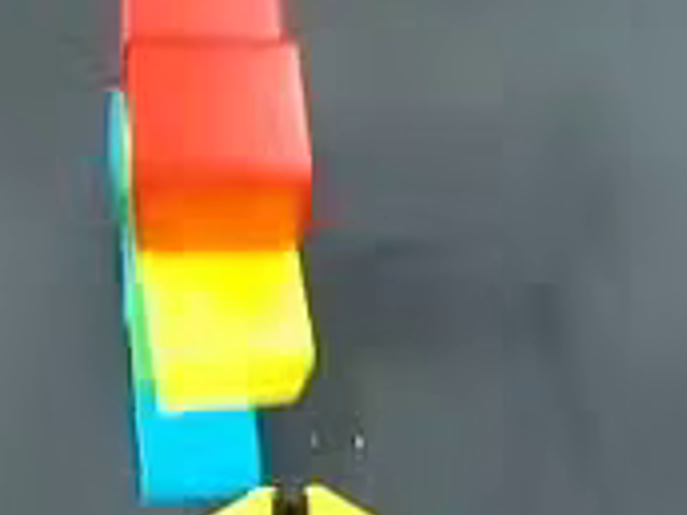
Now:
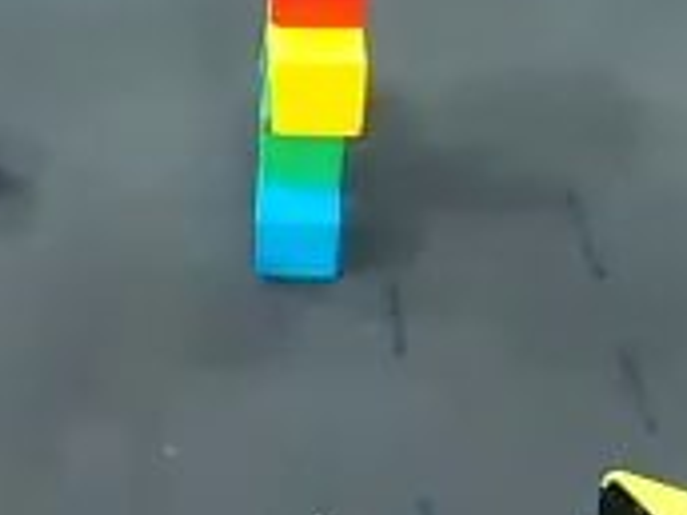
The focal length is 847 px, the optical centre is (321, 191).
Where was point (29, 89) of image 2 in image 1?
out of view
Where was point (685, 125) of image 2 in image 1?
[673, 155]
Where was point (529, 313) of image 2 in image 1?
[500, 506]
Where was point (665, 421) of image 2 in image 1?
out of view
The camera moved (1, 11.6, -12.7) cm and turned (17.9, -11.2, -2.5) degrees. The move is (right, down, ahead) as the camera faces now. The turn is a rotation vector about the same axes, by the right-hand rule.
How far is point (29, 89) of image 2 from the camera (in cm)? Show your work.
Same point in image 1: out of view, so can't triangulate
Estimated depth ~ 39.4 cm
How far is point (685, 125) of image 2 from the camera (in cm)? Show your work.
Same point in image 1: (673, 155)
Lens distortion: too large to triangulate
Estimated depth ~ 38.9 cm
